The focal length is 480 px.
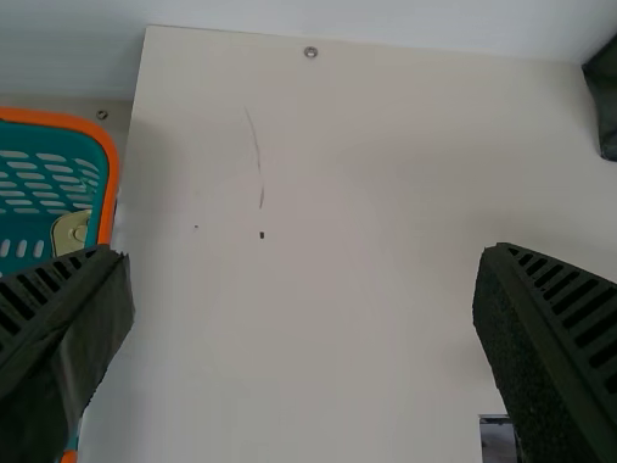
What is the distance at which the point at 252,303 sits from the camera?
41.0 cm

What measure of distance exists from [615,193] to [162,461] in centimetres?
49.4

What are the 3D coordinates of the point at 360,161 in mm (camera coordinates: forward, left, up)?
(464, -52, 69)

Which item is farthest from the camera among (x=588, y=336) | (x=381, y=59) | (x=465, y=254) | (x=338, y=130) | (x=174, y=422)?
(x=381, y=59)

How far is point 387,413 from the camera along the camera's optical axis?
390mm

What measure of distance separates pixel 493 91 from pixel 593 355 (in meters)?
0.492

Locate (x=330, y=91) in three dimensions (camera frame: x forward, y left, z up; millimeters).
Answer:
(487, -23, 144)

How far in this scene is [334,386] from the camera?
393 millimetres

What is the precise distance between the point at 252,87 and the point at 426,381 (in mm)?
325

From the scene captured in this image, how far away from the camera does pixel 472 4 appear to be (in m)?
0.455

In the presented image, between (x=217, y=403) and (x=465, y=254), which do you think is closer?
(x=217, y=403)

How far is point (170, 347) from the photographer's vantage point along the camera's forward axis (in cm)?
39.3

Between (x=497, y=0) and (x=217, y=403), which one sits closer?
(x=217, y=403)

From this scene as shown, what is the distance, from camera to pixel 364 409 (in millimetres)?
389

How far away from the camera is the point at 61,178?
47.7cm

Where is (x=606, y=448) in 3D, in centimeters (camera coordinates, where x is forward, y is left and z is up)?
(6.2, -4.0, -2.9)

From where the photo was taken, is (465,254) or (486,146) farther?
(486,146)

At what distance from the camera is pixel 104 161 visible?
0.385 meters

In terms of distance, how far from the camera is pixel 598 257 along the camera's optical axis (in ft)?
1.485

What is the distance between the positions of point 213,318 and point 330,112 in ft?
0.756

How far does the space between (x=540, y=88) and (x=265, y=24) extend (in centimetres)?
31.2

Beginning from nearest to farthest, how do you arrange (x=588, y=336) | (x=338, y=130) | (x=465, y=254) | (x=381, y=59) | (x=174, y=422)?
(x=588, y=336)
(x=174, y=422)
(x=465, y=254)
(x=338, y=130)
(x=381, y=59)

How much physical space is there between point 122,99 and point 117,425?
0.405 metres
